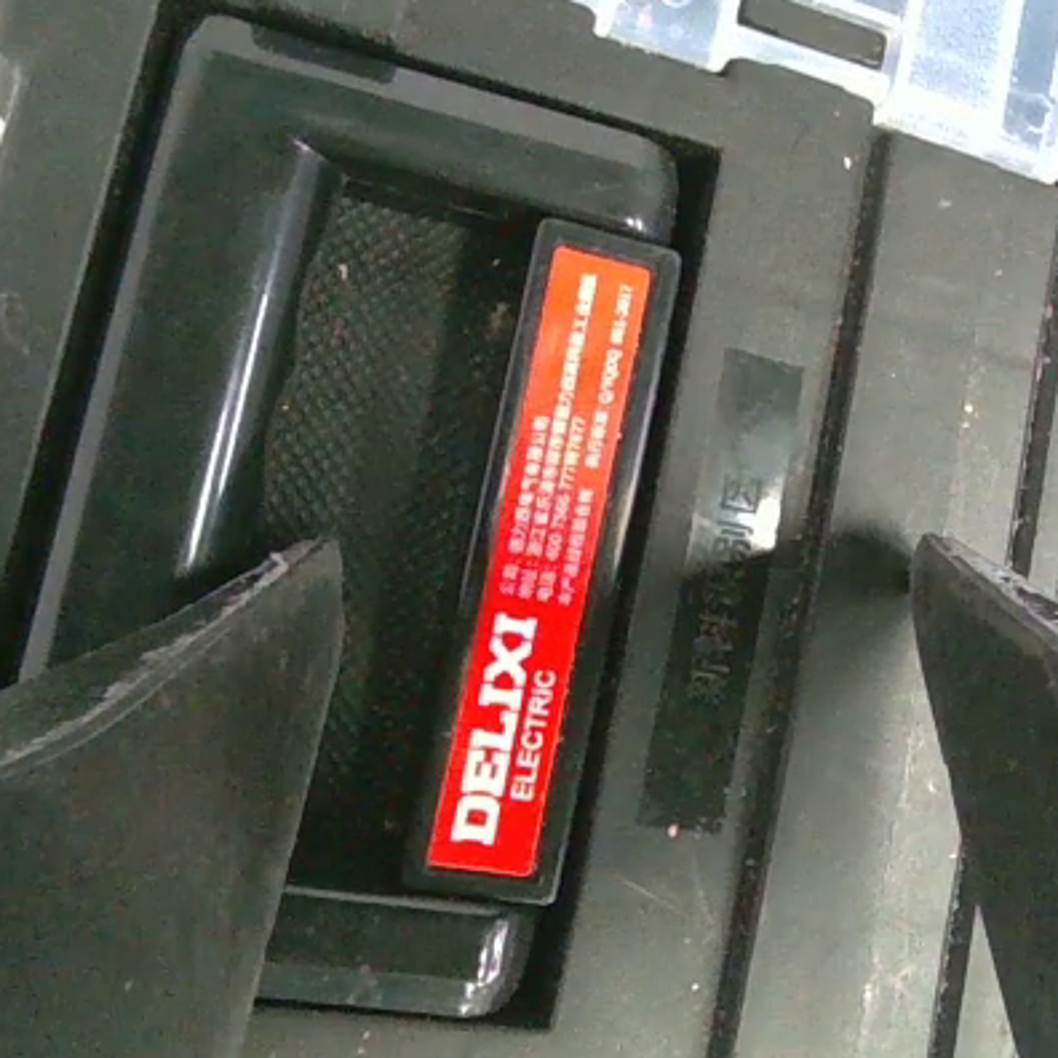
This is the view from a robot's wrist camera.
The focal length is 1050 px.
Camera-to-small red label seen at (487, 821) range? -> Estimated at 0.135 metres.
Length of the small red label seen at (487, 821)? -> 0.083 metres or so.
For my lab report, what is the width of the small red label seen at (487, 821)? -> The small red label seen at (487, 821): about 0.014 metres.
